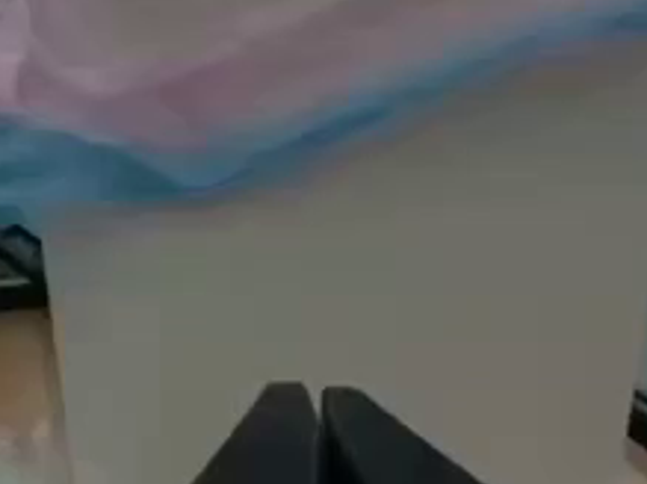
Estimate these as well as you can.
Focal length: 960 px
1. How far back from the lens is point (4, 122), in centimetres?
23.0 centimetres
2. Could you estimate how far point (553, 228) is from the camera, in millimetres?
292 millimetres
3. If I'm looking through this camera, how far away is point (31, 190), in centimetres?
23.7 centimetres
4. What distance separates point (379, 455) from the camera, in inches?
3.3 inches
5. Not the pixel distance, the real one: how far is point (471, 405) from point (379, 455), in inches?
8.9 inches
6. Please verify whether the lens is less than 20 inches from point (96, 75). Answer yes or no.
Yes
